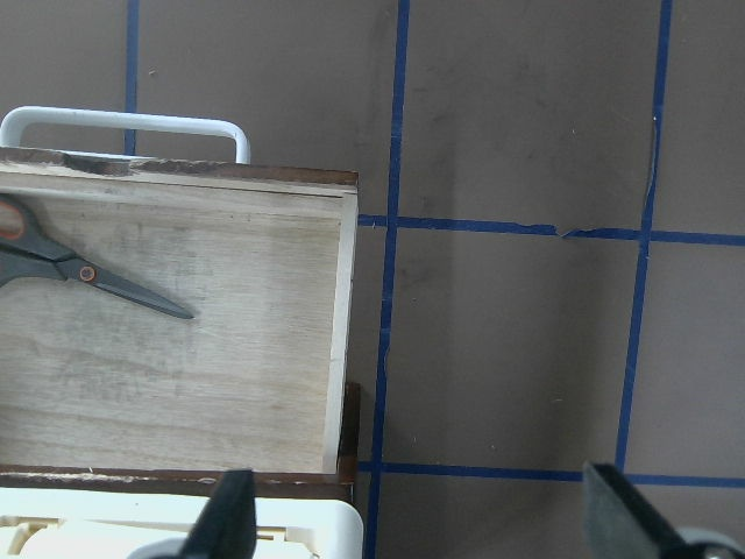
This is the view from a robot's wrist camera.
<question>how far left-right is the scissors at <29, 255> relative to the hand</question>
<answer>Around 26.1 cm to the left.</answer>
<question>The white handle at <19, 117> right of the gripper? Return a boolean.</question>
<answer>False</answer>
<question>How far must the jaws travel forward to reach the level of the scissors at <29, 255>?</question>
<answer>About 22.9 cm, forward only.</answer>
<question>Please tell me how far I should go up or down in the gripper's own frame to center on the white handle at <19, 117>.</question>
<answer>It's 14.6 cm up in the gripper's frame.</answer>
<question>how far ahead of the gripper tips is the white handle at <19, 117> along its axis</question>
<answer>It's 20.9 cm.</answer>
